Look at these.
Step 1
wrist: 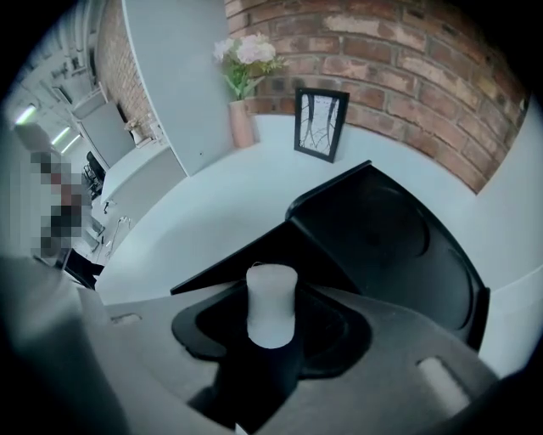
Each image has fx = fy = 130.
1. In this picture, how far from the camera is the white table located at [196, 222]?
21.2 cm
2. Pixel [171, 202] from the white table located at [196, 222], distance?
10.7 cm
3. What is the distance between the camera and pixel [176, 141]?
22.0 cm
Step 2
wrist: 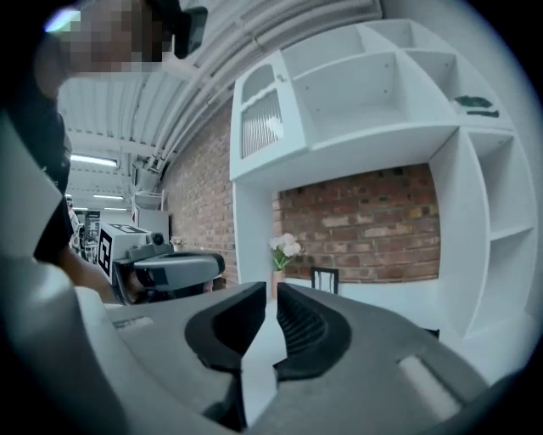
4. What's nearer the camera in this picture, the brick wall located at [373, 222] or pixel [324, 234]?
the brick wall located at [373, 222]
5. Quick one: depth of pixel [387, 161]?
33.2 cm
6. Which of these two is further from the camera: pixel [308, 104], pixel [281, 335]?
pixel [308, 104]
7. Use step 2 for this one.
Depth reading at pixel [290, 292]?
8.8 cm
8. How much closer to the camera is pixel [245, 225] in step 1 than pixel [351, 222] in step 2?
31.0 cm
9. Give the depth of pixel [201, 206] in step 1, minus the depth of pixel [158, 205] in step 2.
-235.3 cm
